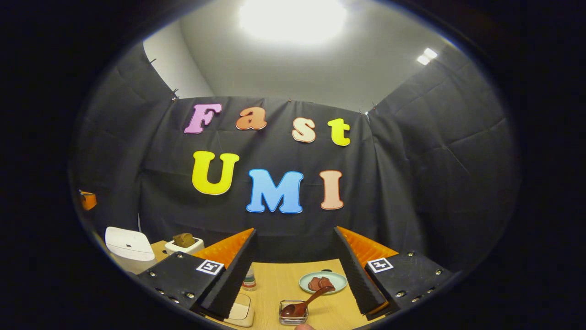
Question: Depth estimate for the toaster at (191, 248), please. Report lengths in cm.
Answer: 43.4cm

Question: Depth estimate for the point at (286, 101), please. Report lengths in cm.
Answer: 120.8cm

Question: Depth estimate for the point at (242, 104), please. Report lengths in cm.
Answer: 111.0cm

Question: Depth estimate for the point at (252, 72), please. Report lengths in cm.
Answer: 201.2cm

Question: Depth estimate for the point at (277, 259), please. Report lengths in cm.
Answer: 80.6cm

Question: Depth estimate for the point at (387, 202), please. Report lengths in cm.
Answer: 80.0cm

